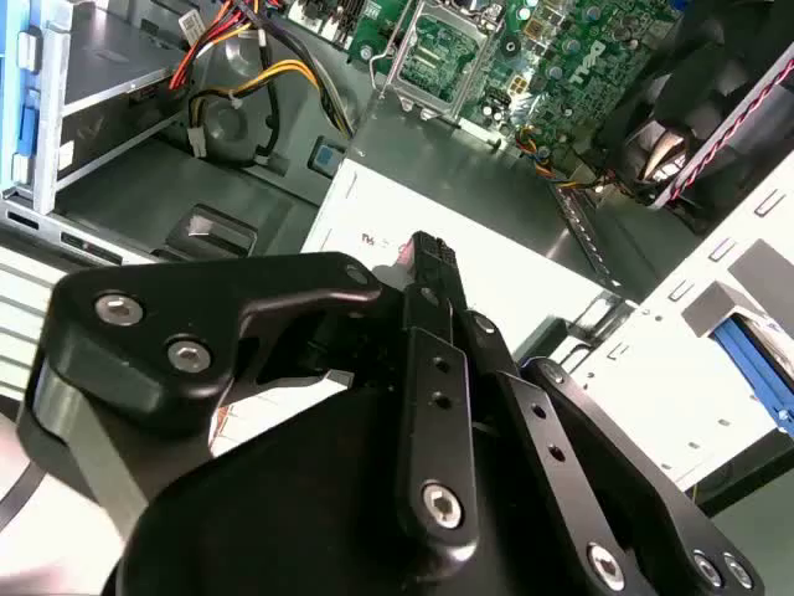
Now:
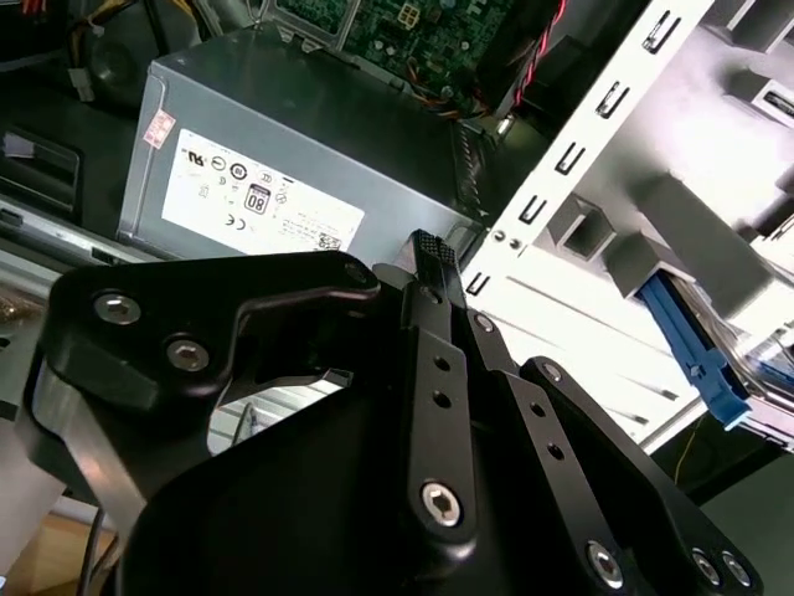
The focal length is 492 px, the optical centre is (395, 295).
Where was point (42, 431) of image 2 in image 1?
on the gripper
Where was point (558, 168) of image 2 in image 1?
[711, 257]
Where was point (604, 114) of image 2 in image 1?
[760, 214]
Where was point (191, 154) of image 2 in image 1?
[364, 235]
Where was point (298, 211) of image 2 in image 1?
hidden
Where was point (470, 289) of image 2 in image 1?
[610, 356]
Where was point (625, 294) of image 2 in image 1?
[700, 335]
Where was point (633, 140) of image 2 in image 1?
hidden
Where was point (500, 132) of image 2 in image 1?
[597, 191]
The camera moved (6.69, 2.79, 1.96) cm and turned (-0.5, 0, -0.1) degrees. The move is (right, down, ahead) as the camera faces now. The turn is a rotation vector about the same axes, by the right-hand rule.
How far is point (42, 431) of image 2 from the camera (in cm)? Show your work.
Match in image 1: it moves with the camera, so can't triangulate
Depth: about 7.7 cm
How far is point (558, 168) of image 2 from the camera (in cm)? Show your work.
Match in image 1: (711, 257)
Lens distortion: small
With the camera's turn undone = (711, 257) rotated by (0.5, 0, 0.1) degrees = (711, 253)
Shift in x = 711 - 558 = 153 px
Pixels from centre = 711 - 395 = 316 px
Depth = (focal length * move right - pixels from centre * move ahead) / shift = (492 * 6.69 - 316 * 1.96) / 153 = (3291.48 - 619.36) / 153 = 2672.12 / 153 = 17.5 cm
